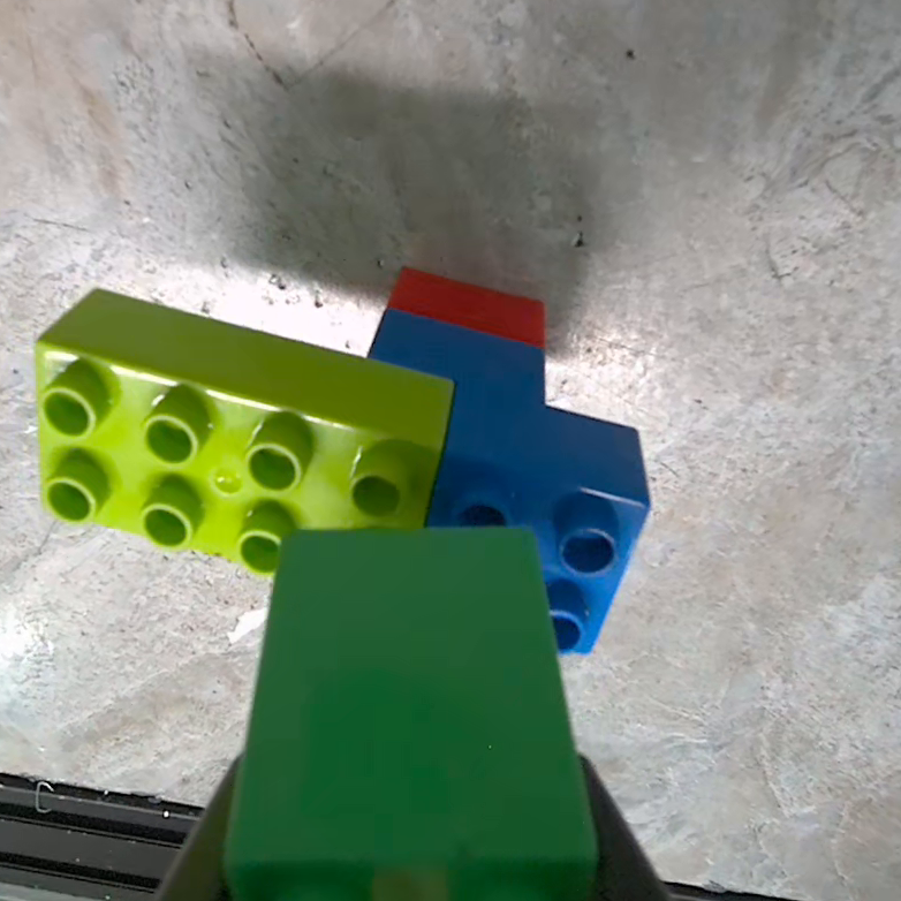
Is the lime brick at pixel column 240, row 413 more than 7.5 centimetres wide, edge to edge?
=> no
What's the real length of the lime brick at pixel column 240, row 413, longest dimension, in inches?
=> Probably 2.4 inches.
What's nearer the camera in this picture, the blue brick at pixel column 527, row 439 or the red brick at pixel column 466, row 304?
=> It's the blue brick.
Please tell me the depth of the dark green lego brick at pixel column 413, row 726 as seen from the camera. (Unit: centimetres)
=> The depth is 7.3 centimetres.
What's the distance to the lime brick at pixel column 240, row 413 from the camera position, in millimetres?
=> The depth is 113 millimetres.
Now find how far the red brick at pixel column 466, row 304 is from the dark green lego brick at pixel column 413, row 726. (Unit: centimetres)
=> About 9.7 centimetres, straight-line.
